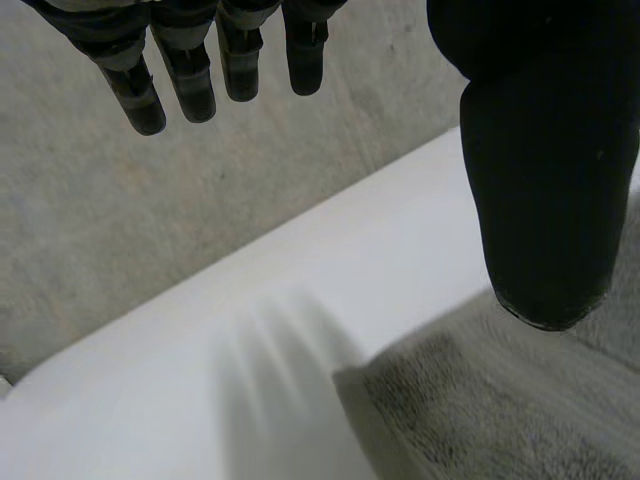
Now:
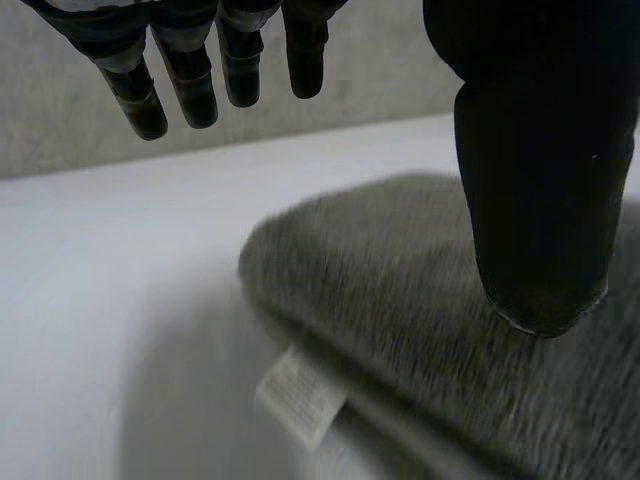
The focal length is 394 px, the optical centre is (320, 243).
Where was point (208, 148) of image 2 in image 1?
[353, 183]
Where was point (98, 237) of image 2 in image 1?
[378, 299]
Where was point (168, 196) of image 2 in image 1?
[390, 235]
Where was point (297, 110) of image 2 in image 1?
[427, 112]
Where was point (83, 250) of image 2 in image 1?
[385, 318]
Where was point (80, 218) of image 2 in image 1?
[321, 288]
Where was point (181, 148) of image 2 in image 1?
[328, 192]
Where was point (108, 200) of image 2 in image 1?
[323, 262]
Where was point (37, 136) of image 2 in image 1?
[197, 227]
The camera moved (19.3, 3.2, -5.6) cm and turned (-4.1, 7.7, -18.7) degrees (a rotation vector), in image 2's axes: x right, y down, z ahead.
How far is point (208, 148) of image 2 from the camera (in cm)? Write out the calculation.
Same point in image 1: (353, 183)
Lens distortion: small
With the camera's turn undone = (353, 183) rotated by (4.1, -7.7, 18.7) degrees = (323, 160)
Parallax in x = 323 - 208 = 115 px
Pixels from centre = 323 - 320 = 3 px
Depth = (focal length × move right - pixels from centre × move ahead) / parallax = (394 × 19.3 - 3 × (-5.6)) / 115 = (7604.2 - (-16.8)) / 115 = 7621 / 115 = 66.3 cm
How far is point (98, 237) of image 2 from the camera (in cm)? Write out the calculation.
Same point in image 1: (378, 299)
Lens distortion: small
With the camera's turn undone = (378, 299) rotated by (4.1, -7.7, 18.7) degrees = (309, 277)
Parallax in x = 309 - 98 = 211 px
Pixels from centre = 309 - 320 = -11 px
Depth = (focal length × move right - pixels from centre × move ahead) / parallax = (394 × 19.3 - (-11) × (-5.6)) / 211 = (7604.2 - 61.6) / 211 = 7542.6 / 211 = 35.7 cm
